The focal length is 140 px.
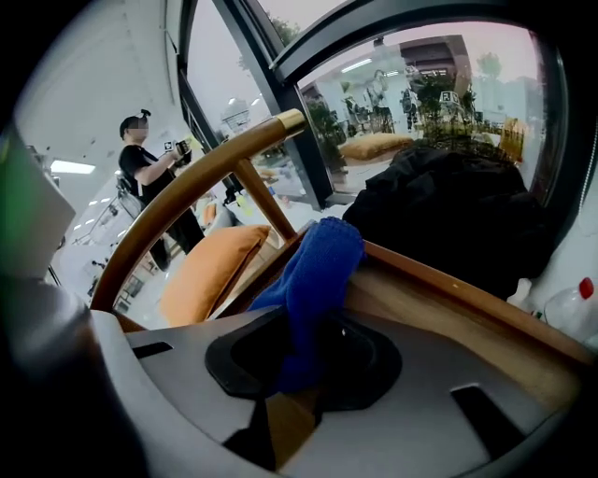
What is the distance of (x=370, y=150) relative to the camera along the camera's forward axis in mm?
874

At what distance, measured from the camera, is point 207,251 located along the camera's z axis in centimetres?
50.2

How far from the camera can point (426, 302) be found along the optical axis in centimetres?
7.6

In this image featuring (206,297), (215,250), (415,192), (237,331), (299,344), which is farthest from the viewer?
(215,250)

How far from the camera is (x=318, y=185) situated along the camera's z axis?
0.67m

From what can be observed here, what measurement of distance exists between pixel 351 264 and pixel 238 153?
0.429 feet

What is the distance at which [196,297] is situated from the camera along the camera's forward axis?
358 millimetres

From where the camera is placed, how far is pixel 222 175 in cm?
11.0

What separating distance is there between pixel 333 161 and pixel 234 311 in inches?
30.06

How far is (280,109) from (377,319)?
26.50 inches

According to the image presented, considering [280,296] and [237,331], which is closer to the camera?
[237,331]

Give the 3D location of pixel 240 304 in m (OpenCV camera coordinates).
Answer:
(-0.074, 0.076, 0.144)

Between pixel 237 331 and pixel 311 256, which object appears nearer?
pixel 237 331

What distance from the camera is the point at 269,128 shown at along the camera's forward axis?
0.12 meters

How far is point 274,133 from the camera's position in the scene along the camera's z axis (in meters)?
0.12

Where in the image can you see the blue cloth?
(318, 262)

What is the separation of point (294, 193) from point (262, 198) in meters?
0.83

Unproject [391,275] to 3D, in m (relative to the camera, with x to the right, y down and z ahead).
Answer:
(0.069, 0.031, 0.102)
